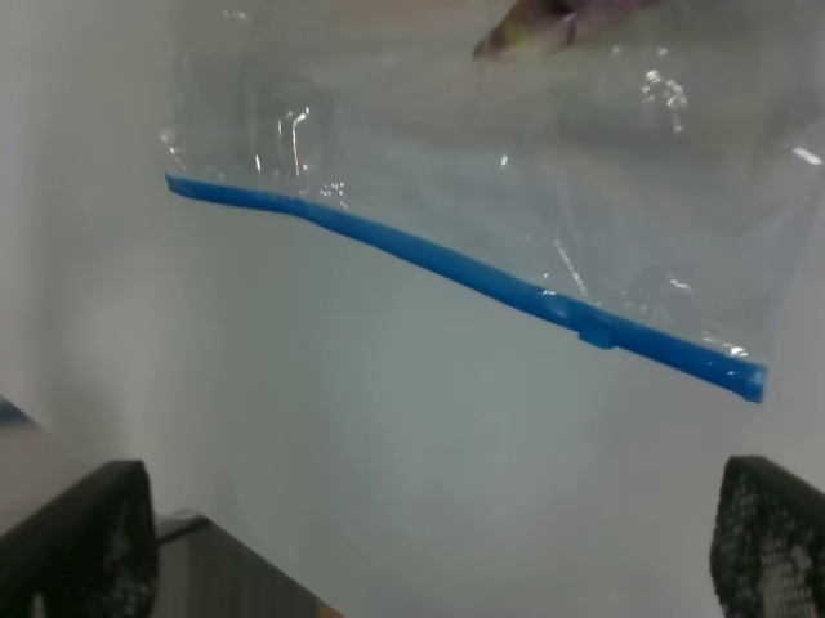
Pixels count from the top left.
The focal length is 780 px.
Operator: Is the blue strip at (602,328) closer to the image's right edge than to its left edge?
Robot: Yes.
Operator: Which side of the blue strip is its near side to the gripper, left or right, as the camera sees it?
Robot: Left.
